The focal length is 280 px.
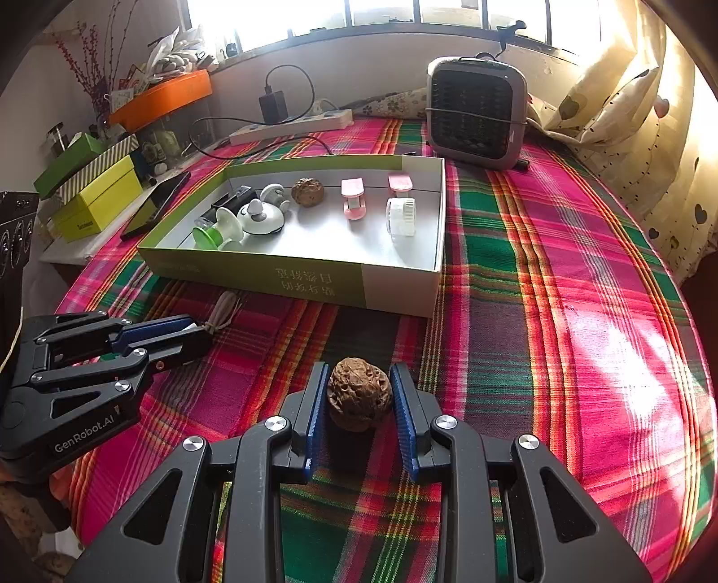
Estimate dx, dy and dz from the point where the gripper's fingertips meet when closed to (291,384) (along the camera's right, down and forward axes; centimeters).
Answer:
(-3.4, 0.6, 0.4)

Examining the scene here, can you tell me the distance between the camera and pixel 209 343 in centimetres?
14.7

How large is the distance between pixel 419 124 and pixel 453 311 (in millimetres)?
431

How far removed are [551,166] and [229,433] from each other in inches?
18.36

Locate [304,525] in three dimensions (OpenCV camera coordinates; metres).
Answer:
(-0.022, 0.095, 0.086)

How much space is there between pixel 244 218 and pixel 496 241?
0.198 metres

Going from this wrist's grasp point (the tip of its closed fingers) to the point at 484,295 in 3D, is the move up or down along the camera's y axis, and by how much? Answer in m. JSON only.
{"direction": "up", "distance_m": 0.040}

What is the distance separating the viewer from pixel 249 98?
504 mm

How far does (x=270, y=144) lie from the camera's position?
43.1cm

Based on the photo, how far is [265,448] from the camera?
0.220 feet

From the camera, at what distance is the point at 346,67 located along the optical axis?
0.427m

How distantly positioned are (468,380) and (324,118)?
0.486 meters

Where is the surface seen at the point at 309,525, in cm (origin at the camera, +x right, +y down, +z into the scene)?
(-2.0, 9.4, 8.6)

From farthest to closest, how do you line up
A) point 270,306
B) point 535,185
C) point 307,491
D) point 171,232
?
point 535,185 > point 171,232 > point 270,306 > point 307,491

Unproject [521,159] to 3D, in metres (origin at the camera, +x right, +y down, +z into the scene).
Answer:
(0.208, -0.178, 0.270)

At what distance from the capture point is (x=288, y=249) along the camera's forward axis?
7.96 inches

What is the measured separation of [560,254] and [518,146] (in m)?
0.147

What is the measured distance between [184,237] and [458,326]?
0.259 metres

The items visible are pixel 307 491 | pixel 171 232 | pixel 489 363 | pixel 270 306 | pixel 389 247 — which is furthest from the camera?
pixel 171 232

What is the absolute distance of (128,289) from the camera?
20.8 cm

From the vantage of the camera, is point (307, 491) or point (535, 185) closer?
point (307, 491)

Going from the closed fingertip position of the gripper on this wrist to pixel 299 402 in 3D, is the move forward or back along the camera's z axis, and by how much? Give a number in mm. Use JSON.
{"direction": "back", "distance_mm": 38}

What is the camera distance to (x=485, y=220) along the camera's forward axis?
205mm

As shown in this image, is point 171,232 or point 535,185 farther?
point 535,185

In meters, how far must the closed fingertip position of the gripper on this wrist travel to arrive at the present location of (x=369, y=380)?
0.029

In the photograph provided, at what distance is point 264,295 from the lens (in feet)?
0.576

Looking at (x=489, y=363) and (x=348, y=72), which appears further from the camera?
(x=348, y=72)
